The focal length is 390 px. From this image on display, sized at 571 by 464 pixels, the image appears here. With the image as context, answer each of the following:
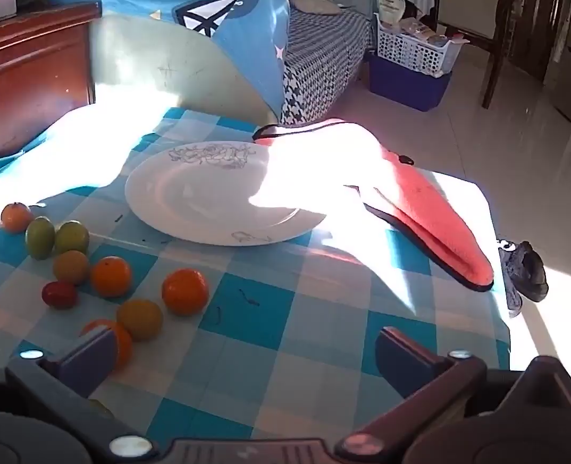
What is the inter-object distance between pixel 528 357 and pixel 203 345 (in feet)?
2.364

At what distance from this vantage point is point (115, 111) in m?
0.555

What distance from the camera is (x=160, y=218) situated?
33.1 cm

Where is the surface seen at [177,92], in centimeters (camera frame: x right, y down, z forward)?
(-16.1, -21.4, 56.3)

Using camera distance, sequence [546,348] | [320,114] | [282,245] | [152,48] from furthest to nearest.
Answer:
1. [320,114]
2. [546,348]
3. [152,48]
4. [282,245]

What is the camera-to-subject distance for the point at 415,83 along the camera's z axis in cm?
172.2

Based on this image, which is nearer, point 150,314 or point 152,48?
point 150,314

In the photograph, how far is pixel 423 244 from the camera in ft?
1.176

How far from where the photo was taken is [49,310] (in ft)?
0.810

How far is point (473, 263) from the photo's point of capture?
326 mm

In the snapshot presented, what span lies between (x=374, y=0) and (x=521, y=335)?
5.442 ft

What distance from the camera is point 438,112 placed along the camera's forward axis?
1.817 meters

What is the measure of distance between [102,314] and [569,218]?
1528 mm

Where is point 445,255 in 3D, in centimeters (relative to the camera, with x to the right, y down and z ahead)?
(15.0, 2.1, 34.7)

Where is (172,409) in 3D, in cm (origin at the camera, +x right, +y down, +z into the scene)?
(-6.4, 10.3, 20.7)

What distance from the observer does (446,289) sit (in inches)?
12.61

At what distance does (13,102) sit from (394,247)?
49.8cm

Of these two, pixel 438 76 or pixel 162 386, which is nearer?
pixel 162 386

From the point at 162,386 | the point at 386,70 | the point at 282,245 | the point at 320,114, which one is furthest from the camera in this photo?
the point at 386,70

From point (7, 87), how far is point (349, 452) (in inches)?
21.42

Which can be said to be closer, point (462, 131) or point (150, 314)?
point (150, 314)

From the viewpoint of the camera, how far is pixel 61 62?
0.483 m

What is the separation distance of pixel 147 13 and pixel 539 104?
3.143 metres
